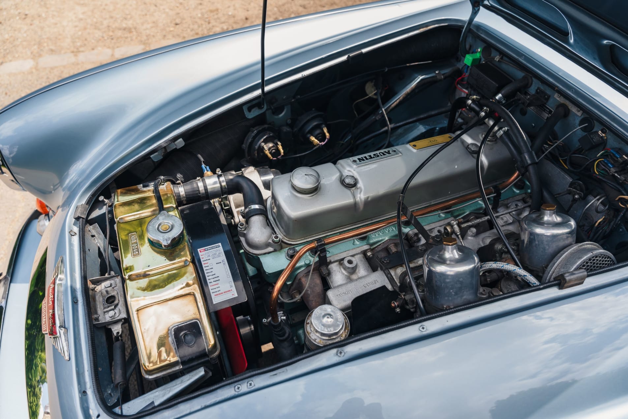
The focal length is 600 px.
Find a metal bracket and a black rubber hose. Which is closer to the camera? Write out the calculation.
Metal bracket: pixel (108, 302), depth: about 126.8 cm
Black rubber hose: pixel (401, 206), depth: about 140.5 cm
Comparison: 126.8 < 140.5
Answer: metal bracket
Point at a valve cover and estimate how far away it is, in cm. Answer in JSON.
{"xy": [383, 185], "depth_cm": 148.8}
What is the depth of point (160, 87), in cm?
155.2
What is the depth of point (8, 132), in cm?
148.0
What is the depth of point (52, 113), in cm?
150.1
